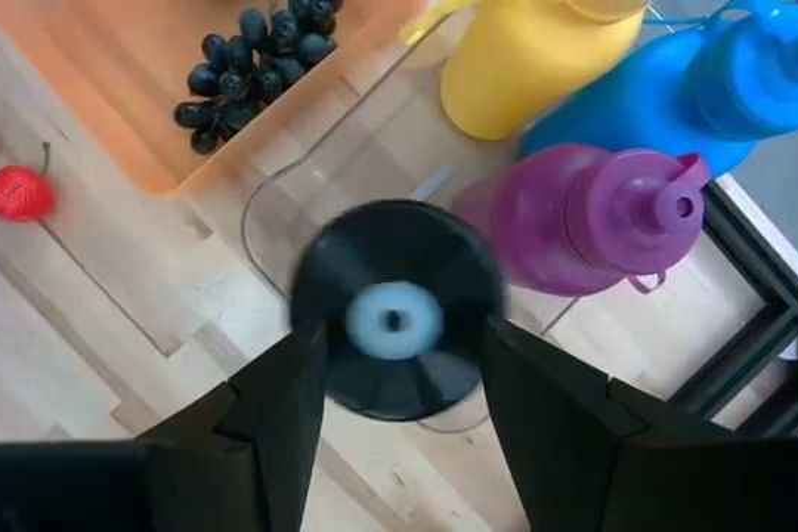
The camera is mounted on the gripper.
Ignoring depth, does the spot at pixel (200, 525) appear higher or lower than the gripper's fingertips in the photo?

In the photo, the spot at pixel (200, 525) appears lower than the gripper's fingertips.

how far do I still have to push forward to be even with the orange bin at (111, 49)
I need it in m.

Estimated 0.278 m.

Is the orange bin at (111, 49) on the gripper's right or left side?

For the orange bin at (111, 49), it's left.

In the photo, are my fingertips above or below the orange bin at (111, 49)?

The fingertips appear below the orange bin at (111, 49) in the photo.

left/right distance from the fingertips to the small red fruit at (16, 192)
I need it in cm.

I'd say 23.9 cm to the left.

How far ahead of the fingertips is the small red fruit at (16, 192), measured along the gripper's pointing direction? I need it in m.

0.212 m along the approach axis.

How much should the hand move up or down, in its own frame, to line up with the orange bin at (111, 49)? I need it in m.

Shift 0.079 m up.

